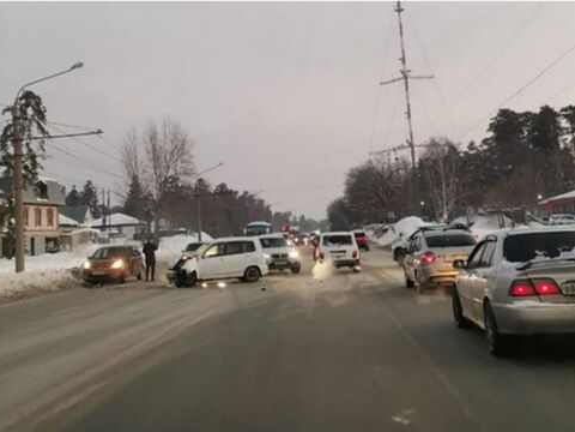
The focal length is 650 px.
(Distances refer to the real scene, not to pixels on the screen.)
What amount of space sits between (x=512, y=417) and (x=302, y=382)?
7.73 ft

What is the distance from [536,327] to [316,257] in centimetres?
2396

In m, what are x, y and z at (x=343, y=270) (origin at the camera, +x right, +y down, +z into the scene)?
(2.55, 2.50, 29.89)

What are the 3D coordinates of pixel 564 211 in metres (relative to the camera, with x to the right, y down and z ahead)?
(32.88, -0.50, 77.75)

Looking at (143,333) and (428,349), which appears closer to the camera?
(428,349)

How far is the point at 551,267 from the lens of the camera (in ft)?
25.5

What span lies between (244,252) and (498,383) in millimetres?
19102

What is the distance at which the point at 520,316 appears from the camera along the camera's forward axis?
765 cm

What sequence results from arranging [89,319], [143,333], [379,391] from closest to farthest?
[379,391] < [143,333] < [89,319]

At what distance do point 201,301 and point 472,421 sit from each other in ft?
42.4

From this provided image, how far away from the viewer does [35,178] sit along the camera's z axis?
59373 millimetres

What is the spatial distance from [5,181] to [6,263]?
59.4 feet

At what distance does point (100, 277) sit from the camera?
27745mm

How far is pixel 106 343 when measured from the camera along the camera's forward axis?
10.6m

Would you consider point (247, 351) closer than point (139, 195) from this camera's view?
Yes

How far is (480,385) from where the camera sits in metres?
6.82

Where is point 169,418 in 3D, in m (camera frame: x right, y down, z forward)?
(-1.07, 1.83, 5.88)

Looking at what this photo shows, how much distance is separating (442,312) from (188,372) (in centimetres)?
673

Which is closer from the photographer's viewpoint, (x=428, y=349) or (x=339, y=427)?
(x=339, y=427)

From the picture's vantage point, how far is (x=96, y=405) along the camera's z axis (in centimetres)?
644

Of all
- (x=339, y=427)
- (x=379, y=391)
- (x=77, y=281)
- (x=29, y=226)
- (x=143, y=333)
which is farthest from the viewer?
(x=29, y=226)

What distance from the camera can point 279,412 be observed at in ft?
19.7

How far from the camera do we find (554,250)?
8709 mm
